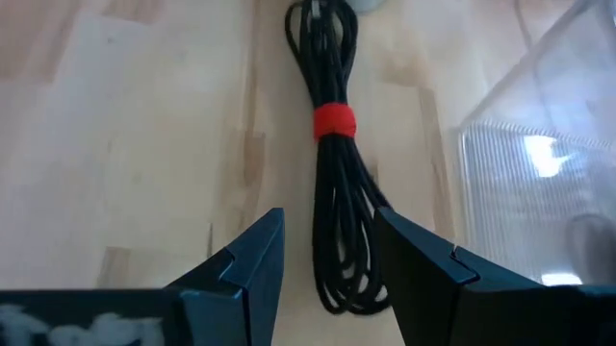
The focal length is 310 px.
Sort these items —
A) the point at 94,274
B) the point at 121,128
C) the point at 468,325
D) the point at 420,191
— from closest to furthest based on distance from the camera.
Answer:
the point at 468,325, the point at 94,274, the point at 121,128, the point at 420,191

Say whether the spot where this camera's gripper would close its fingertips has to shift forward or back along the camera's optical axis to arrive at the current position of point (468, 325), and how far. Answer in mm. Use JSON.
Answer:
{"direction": "back", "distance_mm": 52}

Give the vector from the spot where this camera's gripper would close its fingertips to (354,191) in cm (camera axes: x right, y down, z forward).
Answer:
(1.1, -0.9, 3.7)

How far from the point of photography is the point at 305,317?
0.144m

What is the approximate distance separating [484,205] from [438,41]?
12.2 cm

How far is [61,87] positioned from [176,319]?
0.179 m

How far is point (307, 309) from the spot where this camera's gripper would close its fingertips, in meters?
0.060

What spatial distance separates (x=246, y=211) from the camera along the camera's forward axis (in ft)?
0.513

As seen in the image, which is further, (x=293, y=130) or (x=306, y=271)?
(x=293, y=130)

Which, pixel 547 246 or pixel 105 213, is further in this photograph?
pixel 547 246

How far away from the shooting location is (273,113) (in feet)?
0.587

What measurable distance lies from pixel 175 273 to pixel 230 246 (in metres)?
0.081

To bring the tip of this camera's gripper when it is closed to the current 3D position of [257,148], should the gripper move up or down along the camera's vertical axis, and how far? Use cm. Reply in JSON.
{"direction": "up", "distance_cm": 3.1}

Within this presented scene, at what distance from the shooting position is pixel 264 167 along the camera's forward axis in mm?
166

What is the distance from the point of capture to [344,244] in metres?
0.142

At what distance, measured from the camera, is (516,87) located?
0.227 meters

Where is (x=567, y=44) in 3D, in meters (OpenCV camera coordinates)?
(0.214, -0.105, 0.257)

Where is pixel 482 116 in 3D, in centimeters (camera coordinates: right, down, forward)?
(11.8, -3.7, 21.0)

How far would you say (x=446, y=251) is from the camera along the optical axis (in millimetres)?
73

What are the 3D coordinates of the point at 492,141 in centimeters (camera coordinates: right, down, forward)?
(12.0, -1.9, 20.4)

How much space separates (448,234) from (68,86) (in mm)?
217

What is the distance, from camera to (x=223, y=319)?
0.047m

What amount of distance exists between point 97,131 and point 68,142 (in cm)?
1.3

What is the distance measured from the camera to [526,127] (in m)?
0.214

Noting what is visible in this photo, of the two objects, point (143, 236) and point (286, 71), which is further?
point (286, 71)

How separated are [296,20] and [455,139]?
0.129 m

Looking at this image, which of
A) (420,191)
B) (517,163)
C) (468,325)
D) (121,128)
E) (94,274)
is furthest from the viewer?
(517,163)
